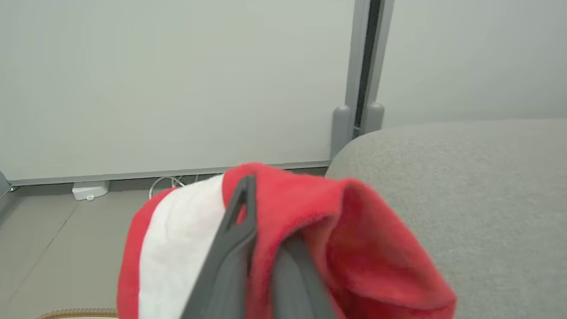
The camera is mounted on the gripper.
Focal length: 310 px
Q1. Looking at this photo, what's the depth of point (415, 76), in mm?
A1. It's 705 mm away.

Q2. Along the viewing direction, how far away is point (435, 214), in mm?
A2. That's 303 mm.

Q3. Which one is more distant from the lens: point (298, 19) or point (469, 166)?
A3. Point (298, 19), I'd say.

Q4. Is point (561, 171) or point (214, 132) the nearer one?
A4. Closer: point (561, 171)

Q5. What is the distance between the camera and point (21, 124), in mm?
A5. About 701 mm.

